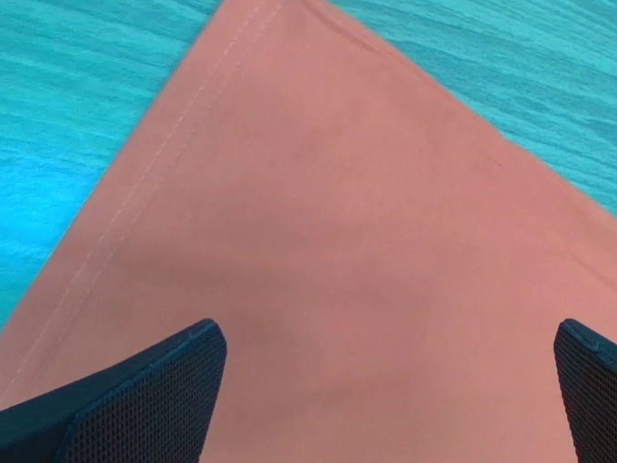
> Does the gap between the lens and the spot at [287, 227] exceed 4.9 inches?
yes
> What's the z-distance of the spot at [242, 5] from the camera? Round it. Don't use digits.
ten inches
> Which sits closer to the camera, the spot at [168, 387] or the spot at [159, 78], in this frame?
the spot at [168, 387]
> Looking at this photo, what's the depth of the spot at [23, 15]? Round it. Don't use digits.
nine inches
